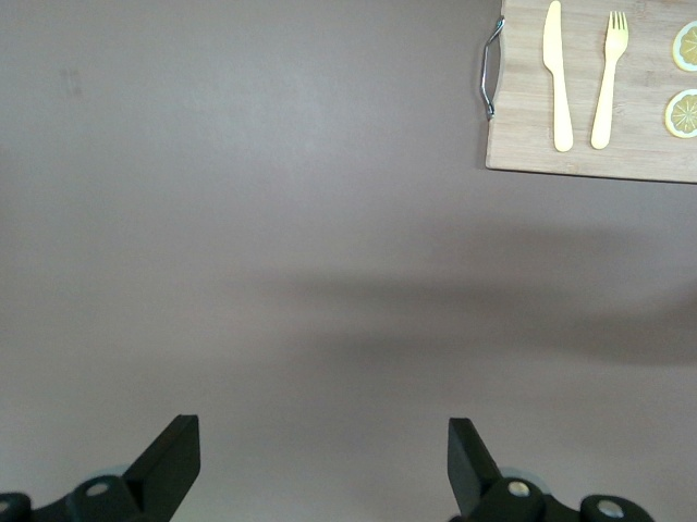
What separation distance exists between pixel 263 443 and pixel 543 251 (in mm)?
478

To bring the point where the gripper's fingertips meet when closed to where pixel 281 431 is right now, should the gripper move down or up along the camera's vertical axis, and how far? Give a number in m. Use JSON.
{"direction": "down", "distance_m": 0.174}

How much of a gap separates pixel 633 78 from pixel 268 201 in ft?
1.627

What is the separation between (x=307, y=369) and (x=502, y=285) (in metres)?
0.293

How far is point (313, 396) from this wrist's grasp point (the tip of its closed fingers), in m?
0.449

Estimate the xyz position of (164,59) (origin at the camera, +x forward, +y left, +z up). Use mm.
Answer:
(505, 226, 250)

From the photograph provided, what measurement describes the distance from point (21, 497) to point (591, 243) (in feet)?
2.083

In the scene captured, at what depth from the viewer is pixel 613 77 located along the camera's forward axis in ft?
1.756

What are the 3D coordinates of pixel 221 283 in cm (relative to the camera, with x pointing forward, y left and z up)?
(55.8, 17.3, -2.3)

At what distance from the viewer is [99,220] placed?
535mm

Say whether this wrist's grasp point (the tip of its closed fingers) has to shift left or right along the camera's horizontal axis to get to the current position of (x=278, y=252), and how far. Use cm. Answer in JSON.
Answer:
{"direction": "left", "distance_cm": 8.6}

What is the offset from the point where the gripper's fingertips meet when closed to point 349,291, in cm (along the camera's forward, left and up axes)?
(40.5, -0.6, 2.7)

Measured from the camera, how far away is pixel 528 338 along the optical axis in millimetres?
596

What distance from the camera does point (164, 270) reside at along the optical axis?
0.551m

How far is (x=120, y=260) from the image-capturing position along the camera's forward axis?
0.545m

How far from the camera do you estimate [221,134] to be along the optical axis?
1.720ft

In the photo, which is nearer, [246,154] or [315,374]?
[246,154]

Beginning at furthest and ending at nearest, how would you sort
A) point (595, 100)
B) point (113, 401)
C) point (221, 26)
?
point (113, 401)
point (595, 100)
point (221, 26)

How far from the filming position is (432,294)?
577mm

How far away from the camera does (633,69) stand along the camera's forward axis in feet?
1.761

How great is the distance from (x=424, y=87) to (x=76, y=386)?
0.611 metres

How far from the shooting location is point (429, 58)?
1.714ft

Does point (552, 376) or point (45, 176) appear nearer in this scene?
point (45, 176)

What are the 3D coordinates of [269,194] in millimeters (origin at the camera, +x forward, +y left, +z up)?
(541, 106, 92)

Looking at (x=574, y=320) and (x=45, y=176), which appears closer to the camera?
(x=45, y=176)

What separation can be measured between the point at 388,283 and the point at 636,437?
1.490ft

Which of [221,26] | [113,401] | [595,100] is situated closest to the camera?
[221,26]
